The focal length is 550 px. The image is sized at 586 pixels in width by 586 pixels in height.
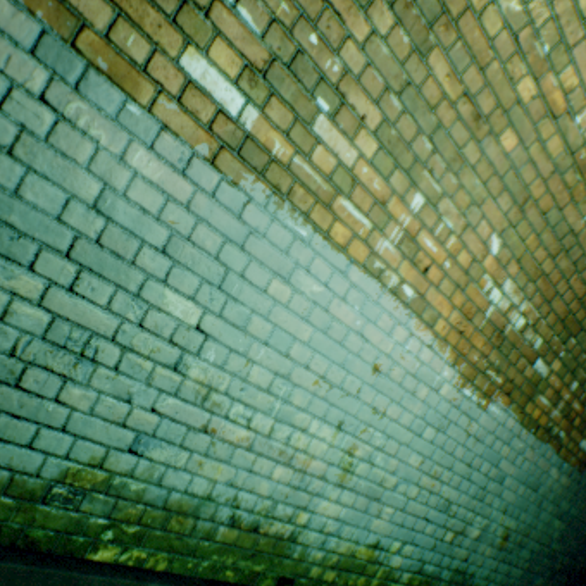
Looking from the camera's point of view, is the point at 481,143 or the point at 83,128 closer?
the point at 83,128

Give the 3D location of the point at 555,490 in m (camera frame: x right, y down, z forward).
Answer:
(2.25, 1.76, 5.35)

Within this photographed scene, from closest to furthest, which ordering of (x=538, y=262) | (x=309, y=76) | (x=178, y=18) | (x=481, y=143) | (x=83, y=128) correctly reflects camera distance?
(x=83, y=128)
(x=178, y=18)
(x=309, y=76)
(x=481, y=143)
(x=538, y=262)

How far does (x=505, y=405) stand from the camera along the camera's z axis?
13.8 ft

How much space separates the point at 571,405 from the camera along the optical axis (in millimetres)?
4961

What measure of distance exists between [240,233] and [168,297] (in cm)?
39

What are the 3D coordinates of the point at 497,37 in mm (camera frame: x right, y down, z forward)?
(868, -1128, 2684)

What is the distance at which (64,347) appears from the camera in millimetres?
1788

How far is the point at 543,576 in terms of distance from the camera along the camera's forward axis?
581cm

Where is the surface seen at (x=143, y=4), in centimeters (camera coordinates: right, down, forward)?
(-47, -90, 169)

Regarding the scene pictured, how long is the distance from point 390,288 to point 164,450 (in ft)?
4.62

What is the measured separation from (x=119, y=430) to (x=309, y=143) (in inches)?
53.8

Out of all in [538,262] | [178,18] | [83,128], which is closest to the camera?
[83,128]

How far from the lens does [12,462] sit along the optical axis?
1.75m

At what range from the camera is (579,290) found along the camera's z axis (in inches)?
167

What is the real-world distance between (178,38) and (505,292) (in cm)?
264

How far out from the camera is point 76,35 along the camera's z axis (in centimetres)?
157

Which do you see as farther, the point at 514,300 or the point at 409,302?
the point at 514,300

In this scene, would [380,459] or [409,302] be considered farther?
[380,459]

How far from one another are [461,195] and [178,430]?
188 cm

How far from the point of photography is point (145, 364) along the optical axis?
2.04m

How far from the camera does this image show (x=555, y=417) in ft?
15.9

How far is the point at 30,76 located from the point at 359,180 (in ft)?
4.84
